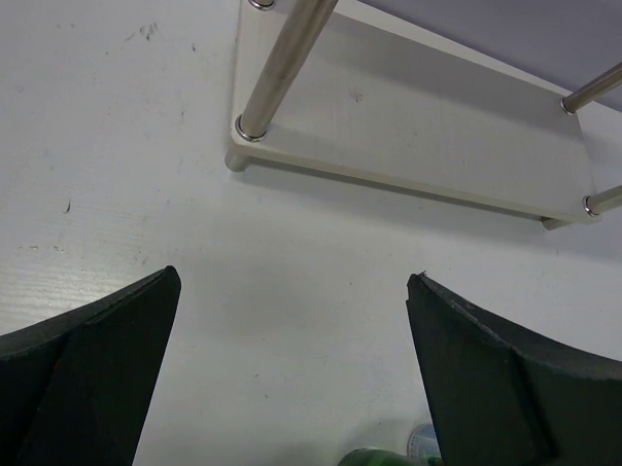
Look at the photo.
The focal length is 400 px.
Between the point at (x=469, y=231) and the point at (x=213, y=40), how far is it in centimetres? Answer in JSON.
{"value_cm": 38.9}
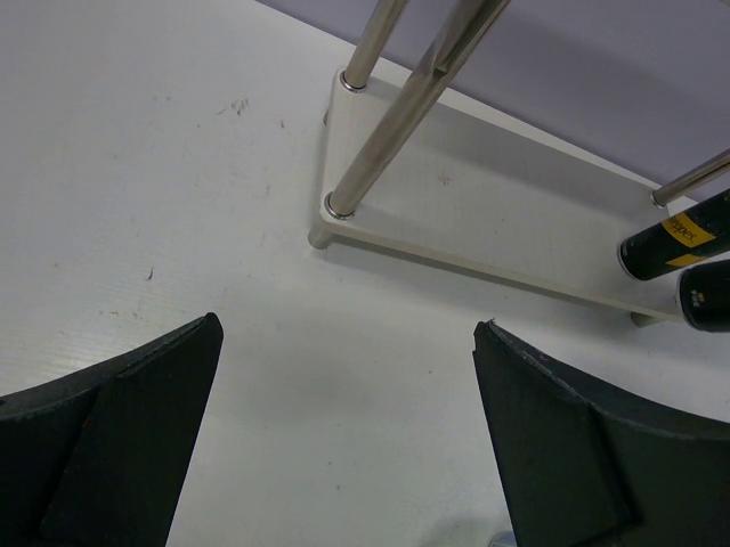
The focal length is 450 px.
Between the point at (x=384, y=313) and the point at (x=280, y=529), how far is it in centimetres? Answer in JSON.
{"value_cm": 21.3}
